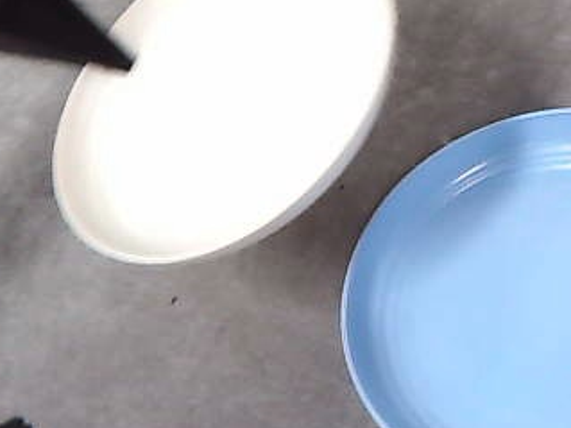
How far is the surface at [301, 197] from me, looking through this camera? -> 34.3 cm
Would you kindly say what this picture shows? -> It shows a white plate near a dark gripper finger and a blue plate, seen over a grey surface.
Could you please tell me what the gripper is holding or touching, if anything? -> The dark gripper finger at the top left appears to be holding or touching the rim of a white plate.
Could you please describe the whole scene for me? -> A white, overexposed dish is at the upper left, with a dark gripper finger at its edge. A shiny light blue plate lies at the right, partly cut off by the edge of the photo. The surface beneath is a mottled grey with a few small dark specks.
Is the blue plate at [566, 298] at less than 30 cm from the camera? Reply YES or NO. -> NO
How far is the white plate at [226, 90] from me, looking through this camera? -> 41.4 cm
